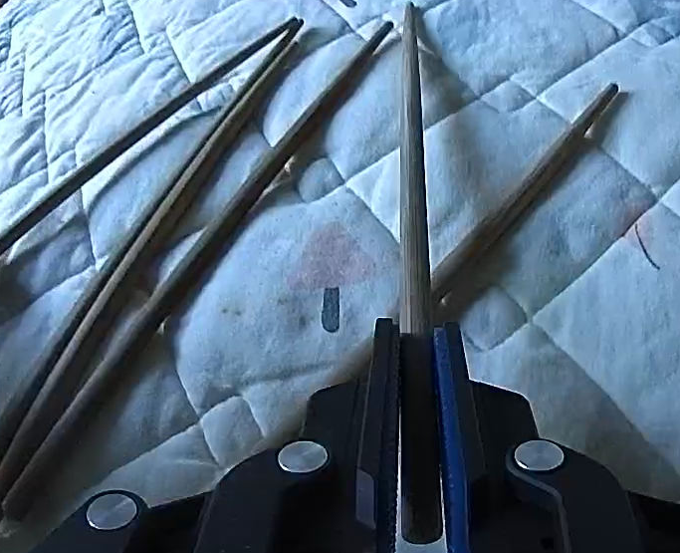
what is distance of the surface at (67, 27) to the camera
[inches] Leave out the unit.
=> 14.0
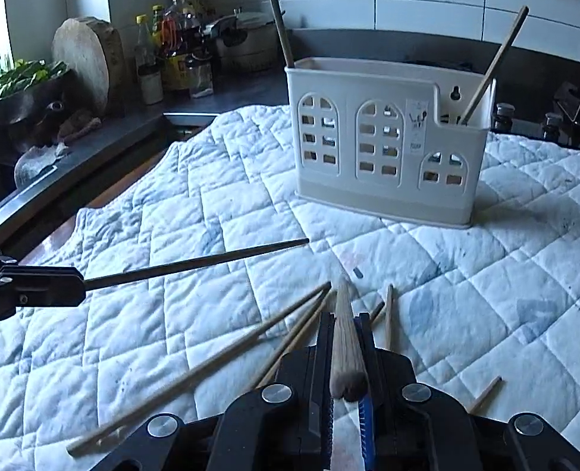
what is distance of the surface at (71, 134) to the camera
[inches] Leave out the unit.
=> 30.3
